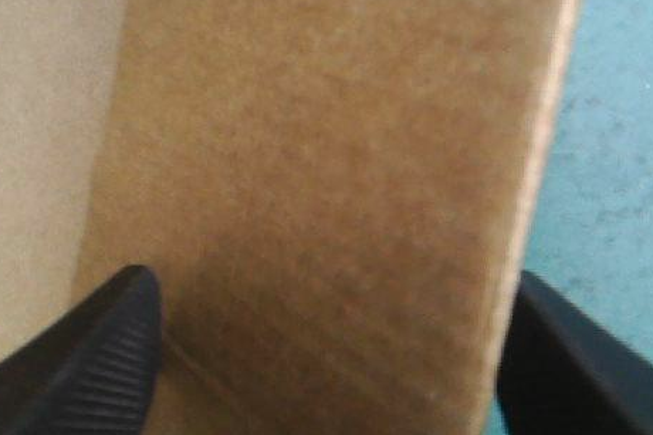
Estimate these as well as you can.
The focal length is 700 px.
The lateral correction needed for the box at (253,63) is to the left.
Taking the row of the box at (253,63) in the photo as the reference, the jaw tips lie below it.
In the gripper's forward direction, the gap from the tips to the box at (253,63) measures 13 millimeters.
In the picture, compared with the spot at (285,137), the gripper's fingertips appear lower.
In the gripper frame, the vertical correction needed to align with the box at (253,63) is 42 millimeters up.
